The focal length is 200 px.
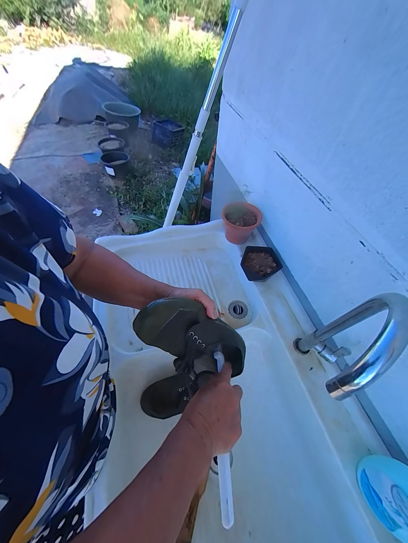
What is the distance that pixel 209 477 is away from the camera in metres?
0.521

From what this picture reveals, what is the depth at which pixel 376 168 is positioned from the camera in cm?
32.1

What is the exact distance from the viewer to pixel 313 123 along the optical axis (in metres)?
0.431

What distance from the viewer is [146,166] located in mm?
2539

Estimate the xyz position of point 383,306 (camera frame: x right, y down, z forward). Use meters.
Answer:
(0.258, 0.051, 0.286)

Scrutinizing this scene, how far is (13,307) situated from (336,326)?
48.9 centimetres

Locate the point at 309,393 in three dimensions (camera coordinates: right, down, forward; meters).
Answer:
(0.257, 0.297, 0.484)

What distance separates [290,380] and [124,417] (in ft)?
1.556

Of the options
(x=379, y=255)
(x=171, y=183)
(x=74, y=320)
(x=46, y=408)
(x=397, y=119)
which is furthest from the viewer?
(x=171, y=183)

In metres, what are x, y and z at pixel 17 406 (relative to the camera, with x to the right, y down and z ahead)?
(-0.158, 0.115, 0.168)

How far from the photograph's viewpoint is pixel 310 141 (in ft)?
1.455

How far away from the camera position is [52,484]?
0.601 ft

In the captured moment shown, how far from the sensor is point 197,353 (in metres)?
0.355

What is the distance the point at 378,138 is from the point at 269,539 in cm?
83.3

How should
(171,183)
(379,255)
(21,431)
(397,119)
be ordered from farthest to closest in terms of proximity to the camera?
(171,183), (379,255), (397,119), (21,431)

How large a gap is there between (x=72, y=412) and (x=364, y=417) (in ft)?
1.814

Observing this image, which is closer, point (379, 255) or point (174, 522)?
point (174, 522)

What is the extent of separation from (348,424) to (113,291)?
57.1cm

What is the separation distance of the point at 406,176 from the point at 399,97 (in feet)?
0.354

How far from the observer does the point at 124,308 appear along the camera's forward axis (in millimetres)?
607

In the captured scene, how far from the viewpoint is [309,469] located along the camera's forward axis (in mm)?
512

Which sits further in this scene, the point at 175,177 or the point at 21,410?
the point at 175,177

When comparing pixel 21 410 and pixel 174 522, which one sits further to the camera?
pixel 174 522
